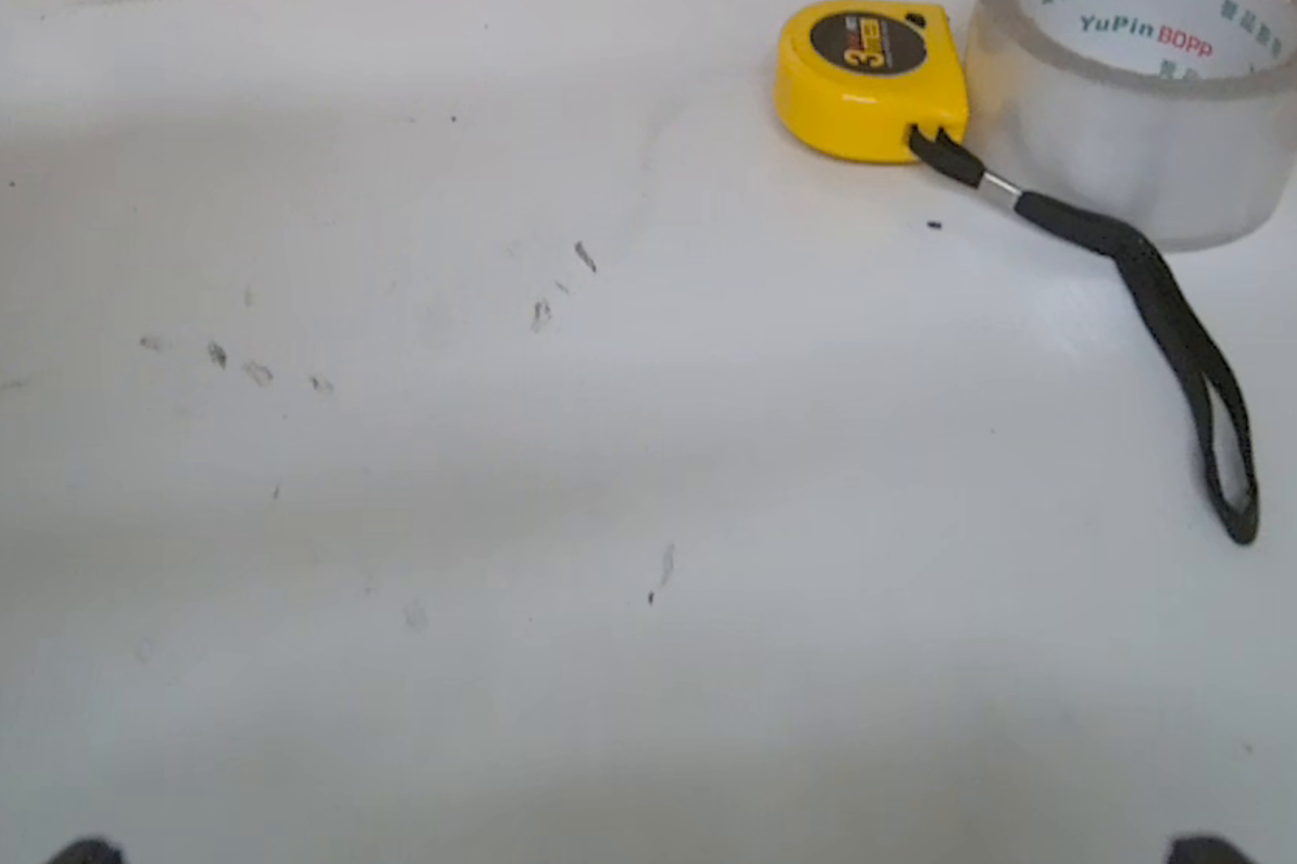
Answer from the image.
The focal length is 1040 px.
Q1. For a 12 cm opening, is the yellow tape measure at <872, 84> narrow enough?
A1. yes

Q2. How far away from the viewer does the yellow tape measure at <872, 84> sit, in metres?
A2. 0.294 m

